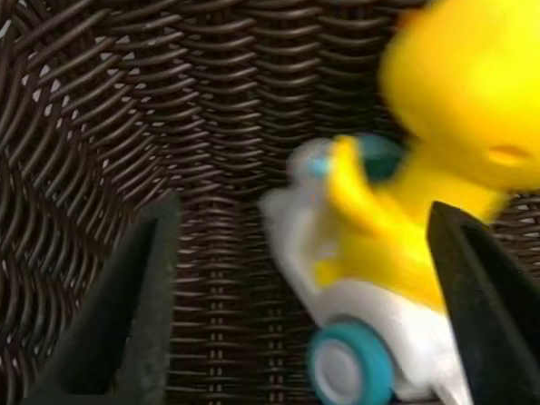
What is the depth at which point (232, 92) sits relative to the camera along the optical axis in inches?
7.49

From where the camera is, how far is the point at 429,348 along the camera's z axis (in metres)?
0.161

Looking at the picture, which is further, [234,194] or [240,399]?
[234,194]

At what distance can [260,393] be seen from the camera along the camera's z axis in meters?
0.199

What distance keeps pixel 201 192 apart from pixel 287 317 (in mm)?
59

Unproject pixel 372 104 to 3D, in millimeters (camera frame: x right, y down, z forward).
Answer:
(33, -32, 195)

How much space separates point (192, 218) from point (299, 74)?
7.5 cm

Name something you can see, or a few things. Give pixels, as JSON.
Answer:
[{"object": "duck toy", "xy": [456, 149]}]

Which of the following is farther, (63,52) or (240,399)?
(240,399)

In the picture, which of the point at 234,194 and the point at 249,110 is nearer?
the point at 249,110

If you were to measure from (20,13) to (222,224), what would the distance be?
10.5 centimetres

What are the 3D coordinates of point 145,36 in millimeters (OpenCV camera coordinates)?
(-36, -48, 173)

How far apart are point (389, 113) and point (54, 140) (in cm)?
10.8

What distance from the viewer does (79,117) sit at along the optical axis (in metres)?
0.183

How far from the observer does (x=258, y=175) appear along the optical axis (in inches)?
8.75

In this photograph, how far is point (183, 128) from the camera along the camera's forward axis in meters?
0.203

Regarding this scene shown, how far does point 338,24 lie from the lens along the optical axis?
0.555 ft

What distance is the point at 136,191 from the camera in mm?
218
